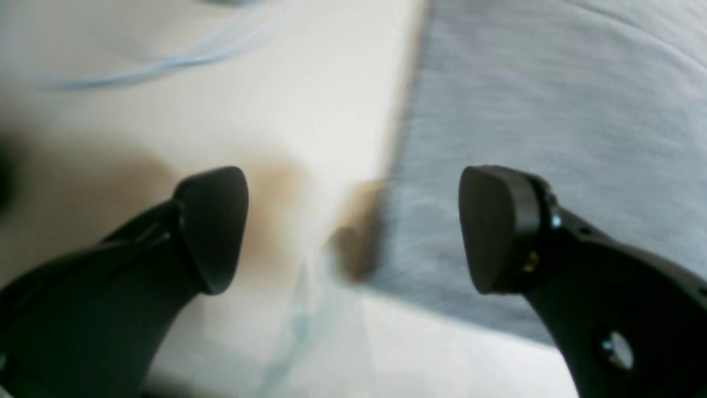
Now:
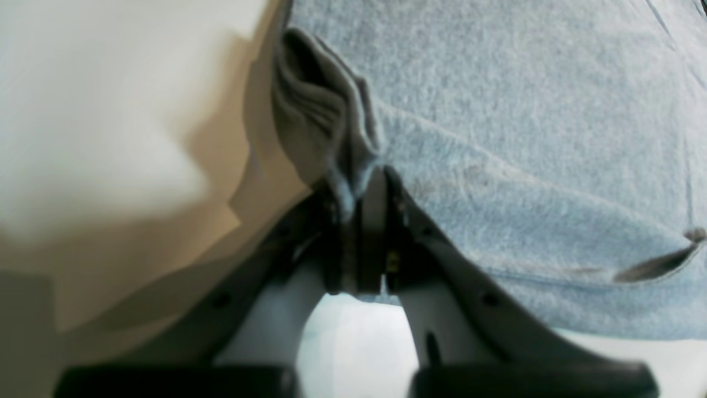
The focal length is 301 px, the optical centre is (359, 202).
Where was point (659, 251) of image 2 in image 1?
out of view
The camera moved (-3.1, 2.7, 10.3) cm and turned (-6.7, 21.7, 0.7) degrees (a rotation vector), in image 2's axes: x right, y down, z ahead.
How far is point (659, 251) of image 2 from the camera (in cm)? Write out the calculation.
Same point in image 1: out of view, so can't triangulate
Depth by eye ≈ 19.8 cm
